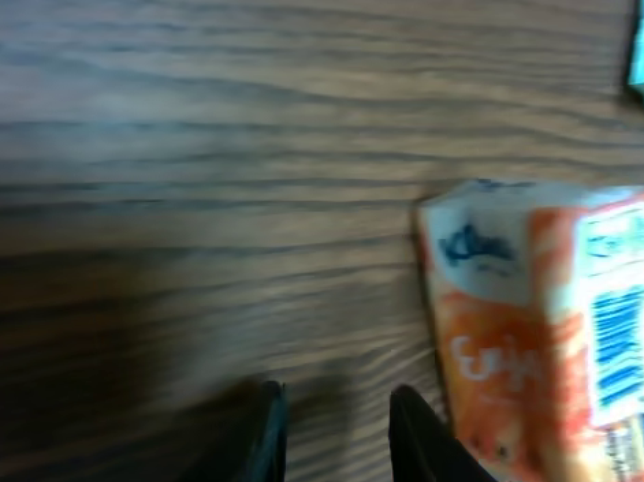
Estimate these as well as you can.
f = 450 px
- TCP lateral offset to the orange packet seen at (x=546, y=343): Right 1.7 in.
